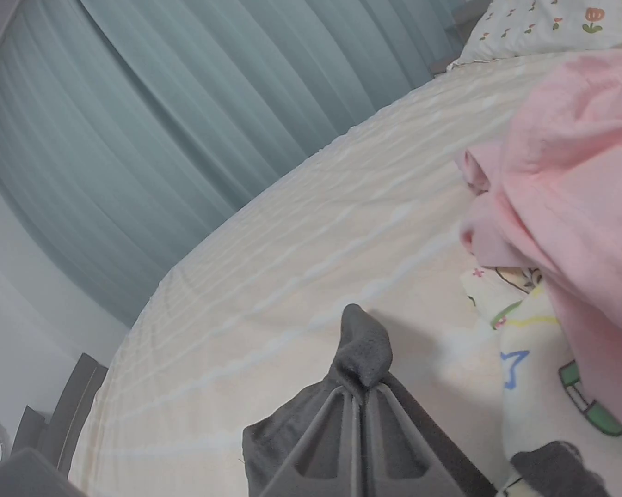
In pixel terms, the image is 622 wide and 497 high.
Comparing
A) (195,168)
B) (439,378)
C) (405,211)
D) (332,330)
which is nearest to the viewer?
(439,378)

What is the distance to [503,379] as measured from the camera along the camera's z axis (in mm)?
70

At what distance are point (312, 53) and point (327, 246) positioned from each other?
43.65 inches

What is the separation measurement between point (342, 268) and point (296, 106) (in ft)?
3.60

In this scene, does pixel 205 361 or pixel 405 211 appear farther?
pixel 205 361

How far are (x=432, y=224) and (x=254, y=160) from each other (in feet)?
3.89

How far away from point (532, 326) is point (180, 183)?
1.52 metres

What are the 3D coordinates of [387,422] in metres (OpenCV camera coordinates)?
(0.022, 0.054, 0.060)

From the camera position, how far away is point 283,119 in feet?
3.62

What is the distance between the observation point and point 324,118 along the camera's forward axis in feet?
3.59

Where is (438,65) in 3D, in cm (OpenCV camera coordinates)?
(59.3, -93.7, 91.9)

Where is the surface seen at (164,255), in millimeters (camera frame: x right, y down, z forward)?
(-1008, 39, 1547)

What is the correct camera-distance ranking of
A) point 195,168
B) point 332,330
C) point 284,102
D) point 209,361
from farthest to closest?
point 195,168 → point 284,102 → point 209,361 → point 332,330

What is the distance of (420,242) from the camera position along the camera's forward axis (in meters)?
0.18

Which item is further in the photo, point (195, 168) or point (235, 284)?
point (195, 168)

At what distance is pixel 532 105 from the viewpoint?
0.06m

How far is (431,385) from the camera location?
0.10m

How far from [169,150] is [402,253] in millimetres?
1413

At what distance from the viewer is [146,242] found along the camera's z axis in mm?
1496

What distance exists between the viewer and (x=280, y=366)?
188 millimetres

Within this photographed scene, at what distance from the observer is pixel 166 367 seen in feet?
1.16

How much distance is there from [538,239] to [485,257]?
6.1cm

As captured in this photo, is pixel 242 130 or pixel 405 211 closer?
pixel 405 211
